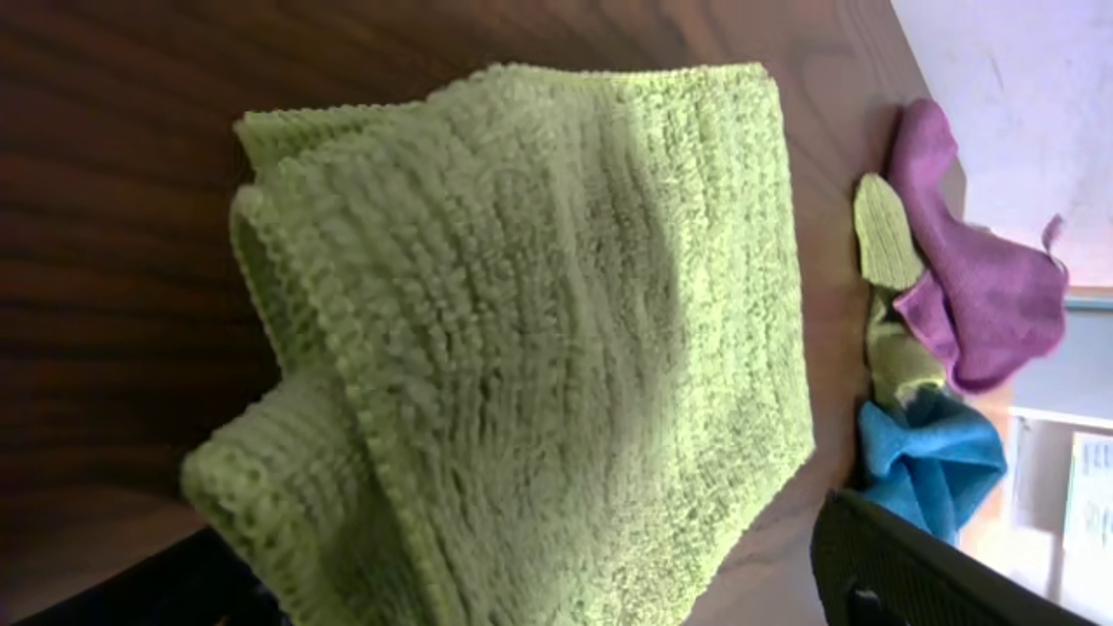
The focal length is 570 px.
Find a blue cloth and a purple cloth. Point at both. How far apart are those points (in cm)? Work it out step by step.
Blue cloth: pixel (933, 452), depth ≈ 39.6 cm
Purple cloth: pixel (979, 310), depth ≈ 35.0 cm
Offset in the image plane ≈ 10.1 cm
Depth offset = 39.6 − 35.0 = 4.6 cm
Straight-line distance = √(offset in the image plane² + depth offset²) = √(10.1² + 4.6²) = 11.1 cm
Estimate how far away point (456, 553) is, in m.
0.074
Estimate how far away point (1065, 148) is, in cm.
63.3
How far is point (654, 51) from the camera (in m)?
0.166
